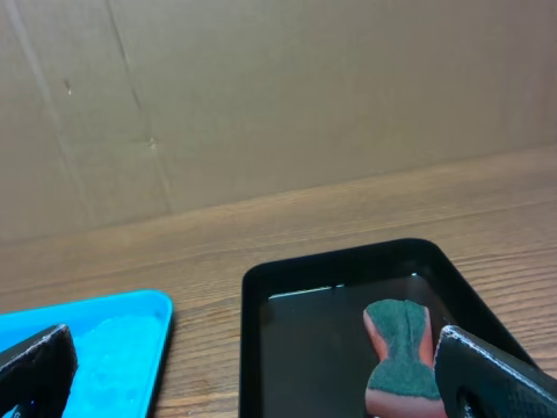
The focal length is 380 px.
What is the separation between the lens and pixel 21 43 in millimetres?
521

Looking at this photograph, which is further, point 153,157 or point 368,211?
point 153,157

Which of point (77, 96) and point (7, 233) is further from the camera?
point (7, 233)

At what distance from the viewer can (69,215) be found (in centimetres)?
63.3

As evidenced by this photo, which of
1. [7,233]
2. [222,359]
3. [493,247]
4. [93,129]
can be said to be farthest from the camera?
[7,233]

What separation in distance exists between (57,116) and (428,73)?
1.875 feet

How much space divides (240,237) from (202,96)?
22.3 centimetres

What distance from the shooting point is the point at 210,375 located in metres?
0.316

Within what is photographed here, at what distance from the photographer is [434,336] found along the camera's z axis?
1.025ft

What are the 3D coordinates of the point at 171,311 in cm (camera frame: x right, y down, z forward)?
(-11.0, 10.5, 37.7)

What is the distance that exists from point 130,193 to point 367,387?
502 millimetres

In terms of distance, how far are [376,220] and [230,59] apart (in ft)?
1.013

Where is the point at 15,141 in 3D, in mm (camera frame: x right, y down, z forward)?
(-426, -110, 577)

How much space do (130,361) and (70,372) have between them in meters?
0.282

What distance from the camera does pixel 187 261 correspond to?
487mm

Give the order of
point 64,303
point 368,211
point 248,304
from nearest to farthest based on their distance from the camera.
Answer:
point 248,304, point 64,303, point 368,211

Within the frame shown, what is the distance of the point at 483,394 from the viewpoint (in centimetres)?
7.9

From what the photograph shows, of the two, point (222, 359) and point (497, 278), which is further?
point (497, 278)

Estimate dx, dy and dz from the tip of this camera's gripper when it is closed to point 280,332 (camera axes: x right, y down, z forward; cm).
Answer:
(0.8, 7.7, 24.5)

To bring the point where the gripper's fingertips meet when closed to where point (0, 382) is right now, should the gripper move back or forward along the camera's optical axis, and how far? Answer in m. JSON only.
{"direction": "back", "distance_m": 0.029}

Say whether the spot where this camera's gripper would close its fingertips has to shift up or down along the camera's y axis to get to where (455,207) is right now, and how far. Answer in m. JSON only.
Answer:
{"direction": "up", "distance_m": 0.037}

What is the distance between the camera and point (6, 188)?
609 mm

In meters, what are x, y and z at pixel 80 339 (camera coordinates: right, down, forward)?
(-0.207, 0.137, 0.379)

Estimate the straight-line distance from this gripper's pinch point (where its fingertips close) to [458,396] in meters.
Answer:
0.049

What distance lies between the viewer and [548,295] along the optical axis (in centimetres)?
33.9

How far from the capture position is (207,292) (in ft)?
1.387

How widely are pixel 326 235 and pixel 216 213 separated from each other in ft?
0.663
